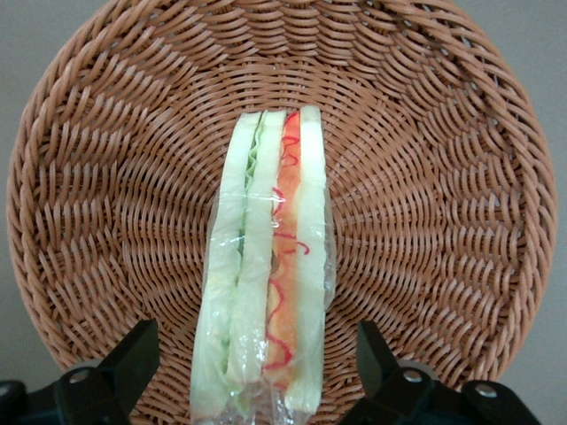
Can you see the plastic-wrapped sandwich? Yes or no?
Yes

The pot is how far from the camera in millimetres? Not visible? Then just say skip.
skip

